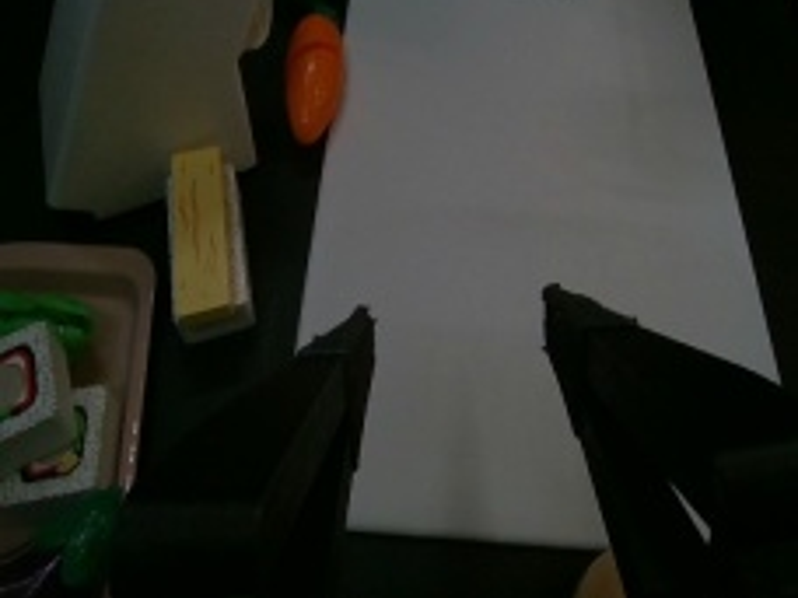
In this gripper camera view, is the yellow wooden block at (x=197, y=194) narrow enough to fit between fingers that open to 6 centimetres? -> Yep.
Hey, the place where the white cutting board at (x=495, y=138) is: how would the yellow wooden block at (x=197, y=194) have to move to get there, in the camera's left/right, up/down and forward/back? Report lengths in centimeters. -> 16.5 right; 3.3 up; 8.4 forward
